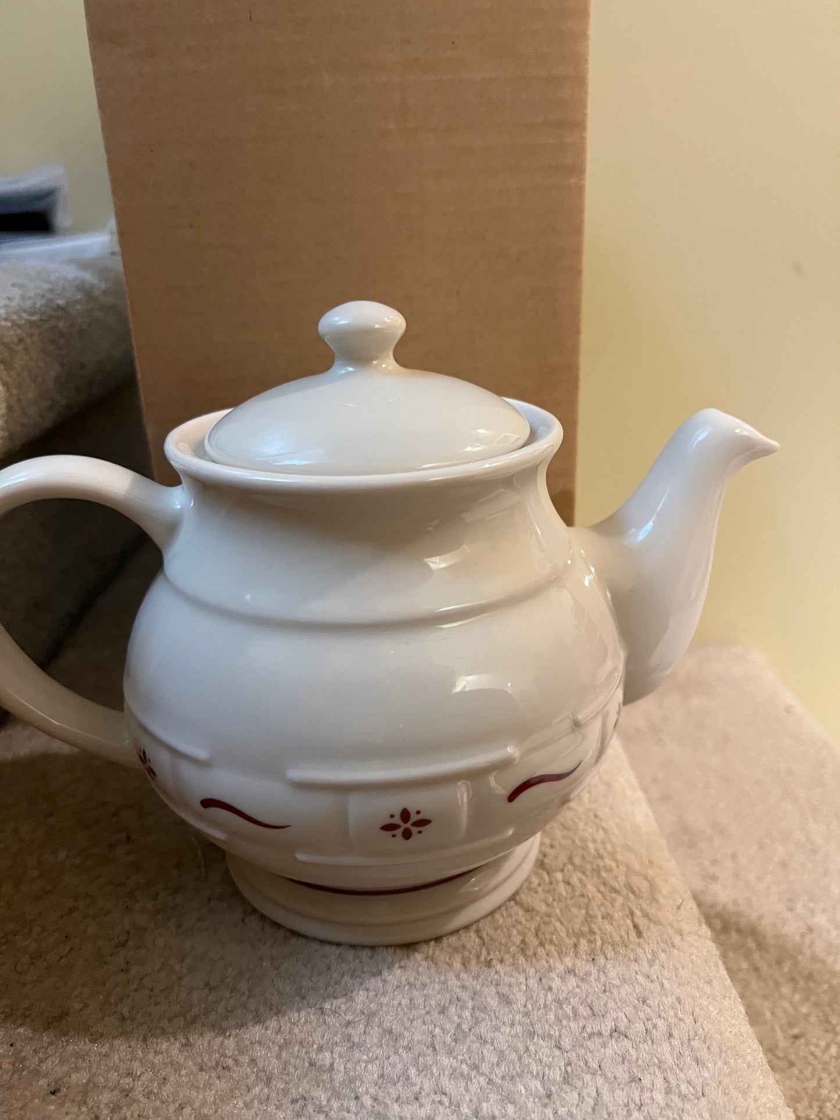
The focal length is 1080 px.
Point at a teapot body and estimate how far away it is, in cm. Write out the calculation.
Position in the image: (371, 675)
Edges: (125, 689), (623, 659)
Size in the image = sqrt((623 - 125)^2 + (689 - 659)^2) = 499 px
Actual size: about 14.4 cm
Distance = focal length * actual size / size in the image = 1080 * 14.4 / 499 = 31.2 cm
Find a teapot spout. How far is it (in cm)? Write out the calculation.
Position in the image: (669, 543)
Edges: (624, 696), (716, 409)
Size in the image = sqrt((716 - 624)^2 + (696 - 409)^2) = 301 px
Actual size: about 10.1 cm
Distance = focal length * actual size / size in the image = 1080 * 10.1 / 301 = 36.2 cm
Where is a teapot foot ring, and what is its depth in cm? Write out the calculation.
Position in the image: (386, 907)
Edges: (259, 909), (521, 885)
Size in the image = sqrt((521 - 259)^2 + (909 - 885)^2) = 263 px
Actual size: about 9.0 cm
Distance = focal length * actual size / size in the image = 1080 * 9.0 / 263 = 37.0 cm
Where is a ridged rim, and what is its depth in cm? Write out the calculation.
Position in the image: (345, 485)
Edges: (177, 468), (557, 448)
Size in the image = sqrt((557 - 177)^2 + (468 - 448)^2) = 381 px
Actual size: about 10.8 cm
Distance = focal length * actual size / size in the image = 1080 * 10.8 / 381 = 30.6 cm
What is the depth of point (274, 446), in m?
0.320
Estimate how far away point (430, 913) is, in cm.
36.6
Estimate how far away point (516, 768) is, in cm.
31.5
